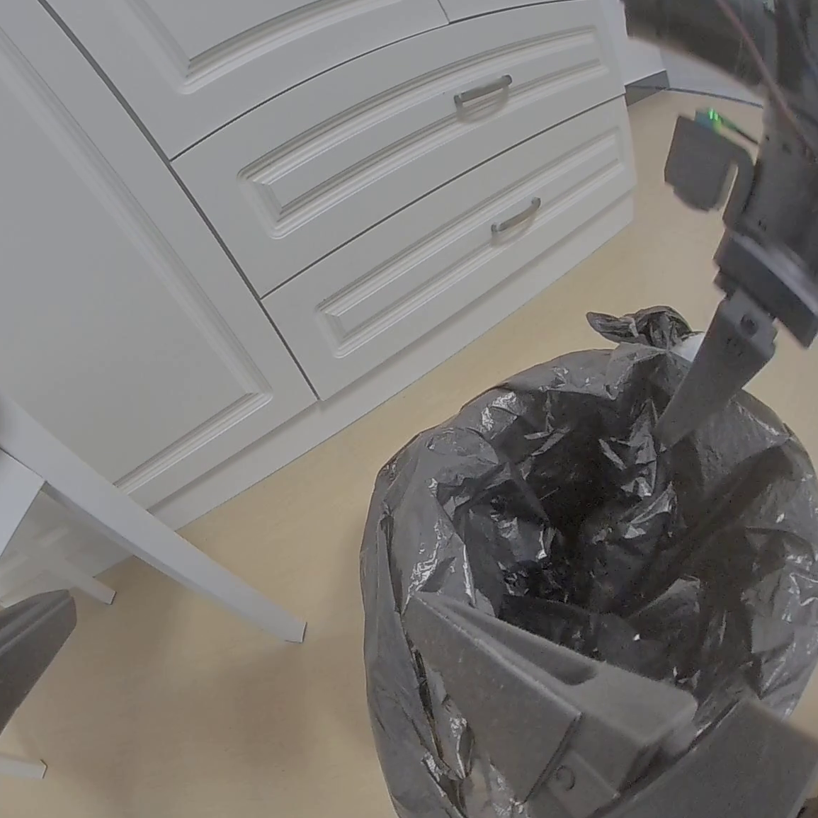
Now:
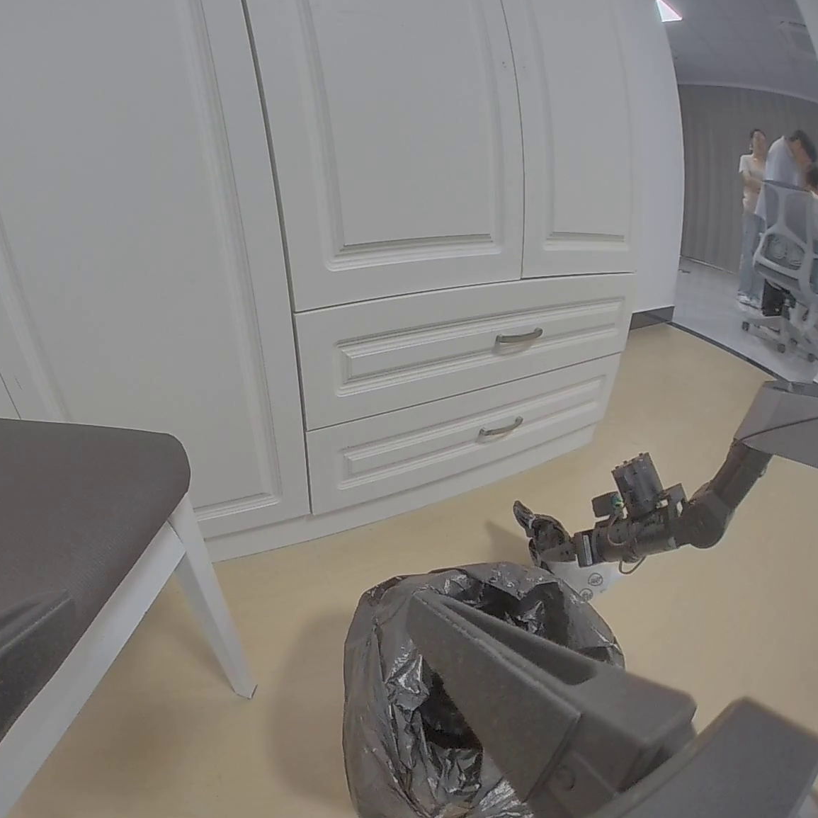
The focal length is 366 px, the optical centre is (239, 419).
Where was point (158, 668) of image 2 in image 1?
[199, 629]
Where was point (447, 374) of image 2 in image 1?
[410, 164]
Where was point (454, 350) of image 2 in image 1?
[404, 130]
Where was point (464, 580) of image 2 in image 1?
[514, 400]
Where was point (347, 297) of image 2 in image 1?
[224, 115]
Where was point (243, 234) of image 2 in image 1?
[65, 108]
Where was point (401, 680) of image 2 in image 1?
[430, 597]
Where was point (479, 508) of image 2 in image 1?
[529, 328]
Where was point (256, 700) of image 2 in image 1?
[309, 643]
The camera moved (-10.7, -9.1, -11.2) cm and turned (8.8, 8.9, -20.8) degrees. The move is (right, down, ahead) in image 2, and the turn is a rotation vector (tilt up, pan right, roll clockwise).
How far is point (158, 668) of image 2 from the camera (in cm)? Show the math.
In image 1: (199, 629)
Lens distortion: too large to triangulate
Depth by eye ≈ 51.3 cm
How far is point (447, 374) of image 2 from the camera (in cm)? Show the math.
In image 1: (410, 164)
Lens distortion: too large to triangulate
Depth by eye ≈ 54.3 cm
